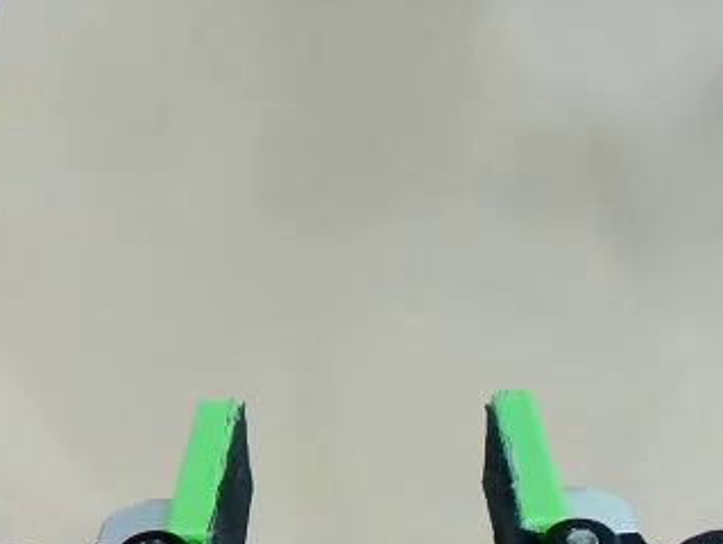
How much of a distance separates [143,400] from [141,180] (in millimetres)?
122

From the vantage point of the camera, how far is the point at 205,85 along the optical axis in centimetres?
45.8

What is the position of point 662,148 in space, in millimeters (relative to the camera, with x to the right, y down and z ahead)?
(184, -74, 473)

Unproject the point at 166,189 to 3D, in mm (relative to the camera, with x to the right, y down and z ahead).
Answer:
(-103, -43, 424)

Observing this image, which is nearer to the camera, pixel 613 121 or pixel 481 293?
pixel 481 293

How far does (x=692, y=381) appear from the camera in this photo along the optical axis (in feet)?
1.329

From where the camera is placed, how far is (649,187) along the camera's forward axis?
459 millimetres

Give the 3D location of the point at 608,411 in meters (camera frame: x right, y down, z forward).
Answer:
(0.122, 0.070, 0.393)

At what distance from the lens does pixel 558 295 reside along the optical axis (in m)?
0.420

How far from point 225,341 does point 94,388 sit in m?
0.067

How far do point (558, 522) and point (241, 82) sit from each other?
392 millimetres

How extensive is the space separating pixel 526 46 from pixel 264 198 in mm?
201

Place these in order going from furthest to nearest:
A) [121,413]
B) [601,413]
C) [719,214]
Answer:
[719,214] > [601,413] > [121,413]

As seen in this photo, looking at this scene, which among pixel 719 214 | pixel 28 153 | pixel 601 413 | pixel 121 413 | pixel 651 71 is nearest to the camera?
pixel 121 413

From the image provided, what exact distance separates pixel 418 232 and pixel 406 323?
0.052 metres

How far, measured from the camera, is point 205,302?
39.7 cm

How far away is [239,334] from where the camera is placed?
15.41 inches

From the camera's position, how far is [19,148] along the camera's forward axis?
42.6 cm

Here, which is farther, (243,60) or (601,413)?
(243,60)

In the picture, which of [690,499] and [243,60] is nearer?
[690,499]

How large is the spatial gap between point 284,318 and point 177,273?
0.058m

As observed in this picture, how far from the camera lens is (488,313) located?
41.1 centimetres

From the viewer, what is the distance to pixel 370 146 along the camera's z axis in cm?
45.0
